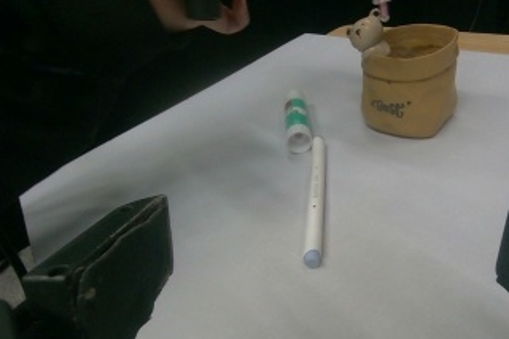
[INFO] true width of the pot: 7.3 centimeters.
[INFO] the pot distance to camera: 27.1 centimeters.
